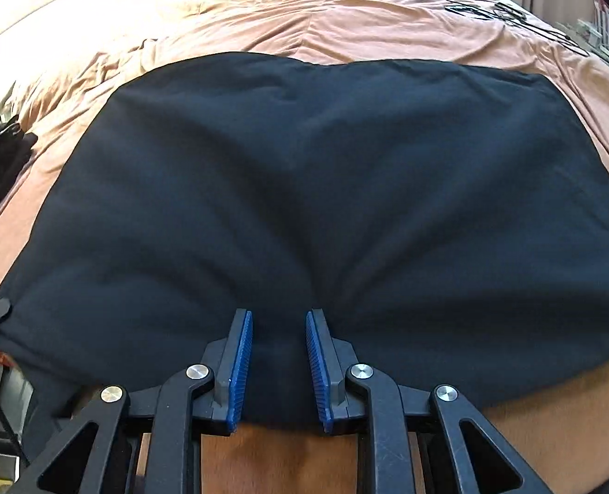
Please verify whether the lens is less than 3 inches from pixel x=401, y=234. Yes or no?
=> No
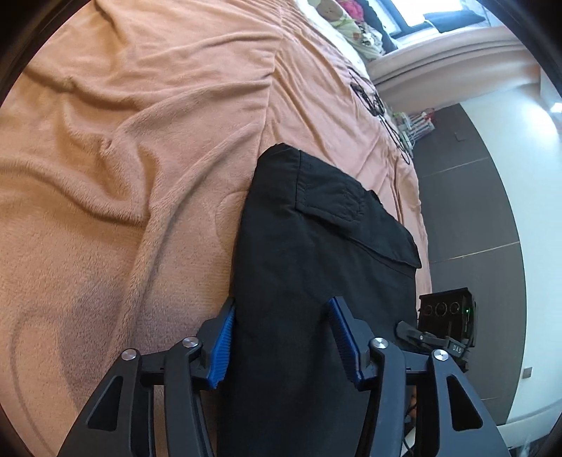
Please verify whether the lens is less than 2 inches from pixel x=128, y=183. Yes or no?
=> No
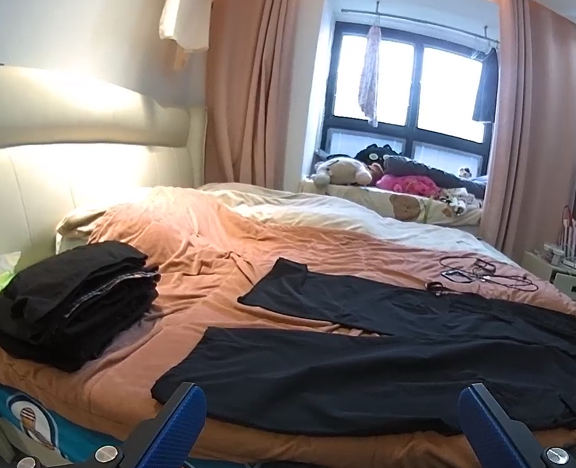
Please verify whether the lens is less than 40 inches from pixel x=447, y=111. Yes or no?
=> No
